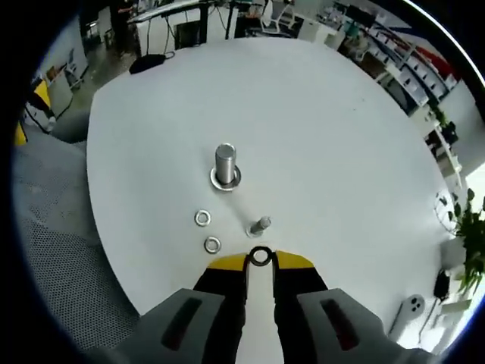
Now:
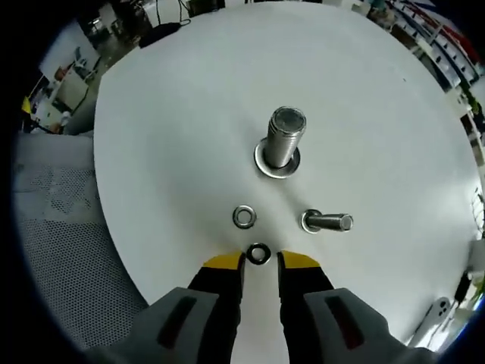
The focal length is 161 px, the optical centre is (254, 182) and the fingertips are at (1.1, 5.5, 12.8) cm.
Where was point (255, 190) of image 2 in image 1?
[210, 199]
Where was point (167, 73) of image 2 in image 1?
[150, 105]
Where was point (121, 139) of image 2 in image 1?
[112, 156]
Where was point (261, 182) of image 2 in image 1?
[214, 193]
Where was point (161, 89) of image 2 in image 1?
[145, 119]
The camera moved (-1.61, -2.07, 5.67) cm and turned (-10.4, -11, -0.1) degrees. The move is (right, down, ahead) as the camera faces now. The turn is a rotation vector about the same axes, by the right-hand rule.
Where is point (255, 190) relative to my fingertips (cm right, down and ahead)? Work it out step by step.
In image 1: (210, 199)
Lens distortion: too large to triangulate
Estimated depth: about 13.6 cm
Right of the camera = (x - centre x) * depth / focal length = (255 - 254) * 13.6 / 161 = 0.1 cm
Down from the camera = (y - centre y) * depth / focal length = (190 - 182) * 13.6 / 161 = 0.7 cm
From the fingertips = (right, down, depth) - fingertips = (0.1, 0.7, 13.6) - (1.1, 5.5, 12.8) = (-1.0, -4.8, 0.8) cm
Between the fingers? no
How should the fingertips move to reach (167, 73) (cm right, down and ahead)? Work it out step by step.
In image 1: (150, 105)
Lens distortion: too large to triangulate
Estimated depth: about 17.4 cm
Right of the camera: about -13.2 cm
Down from the camera: about -16.4 cm
From the fingertips = (right, down, depth) - fingertips = (-13.2, -16.4, 17.4) - (1.1, 5.5, 12.8) = (-14.3, -21.9, 4.6) cm
Between the fingers? no
